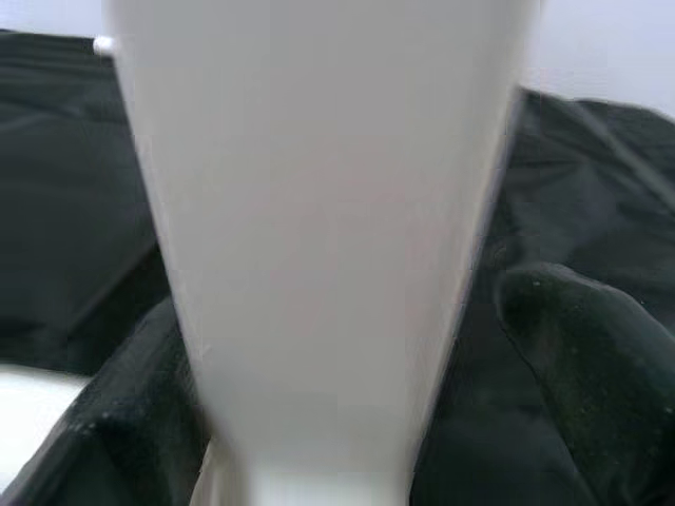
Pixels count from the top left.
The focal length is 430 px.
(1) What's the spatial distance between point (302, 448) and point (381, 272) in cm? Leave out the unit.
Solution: 3.4
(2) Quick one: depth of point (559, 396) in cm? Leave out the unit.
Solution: 7.4
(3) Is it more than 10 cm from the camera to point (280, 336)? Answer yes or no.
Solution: no
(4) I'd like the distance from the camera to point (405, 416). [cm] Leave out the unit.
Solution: 7.0
